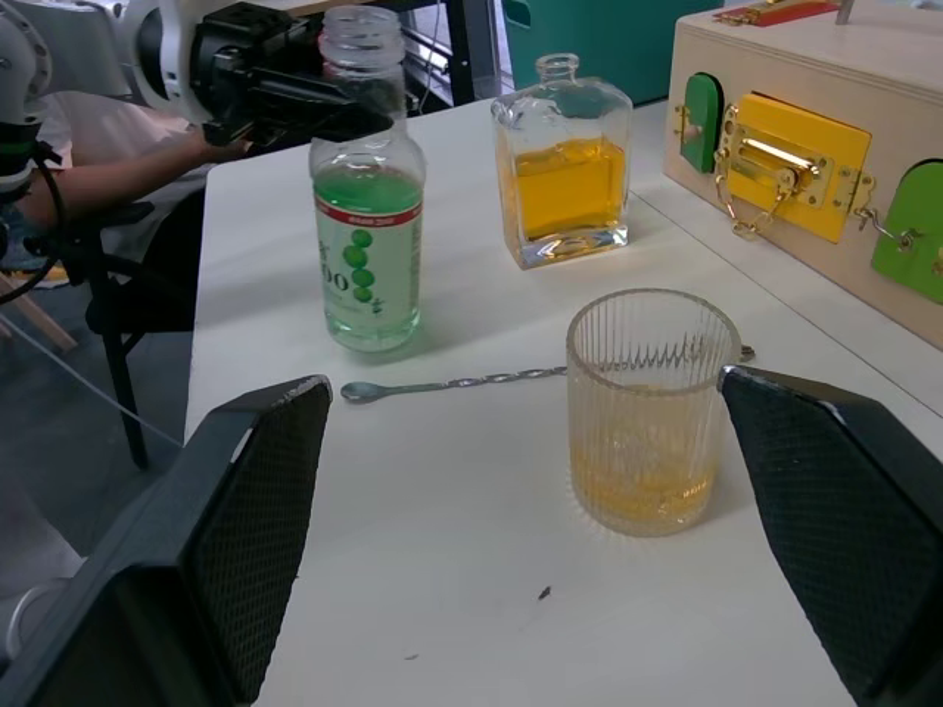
Operator: What's the z-distance of the square bottle at column 569, row 186 from the camera? A rough figure will do.
Robot: Approx. 42 centimetres.
Operator: Give your best guess for how wide the square bottle at column 569, row 186 is. A rough figure will do.
Robot: Approx. 10 centimetres.
Operator: how long the square bottle at column 569, row 186 in real life
A rough figure will do.
Robot: Approx. 15 centimetres.
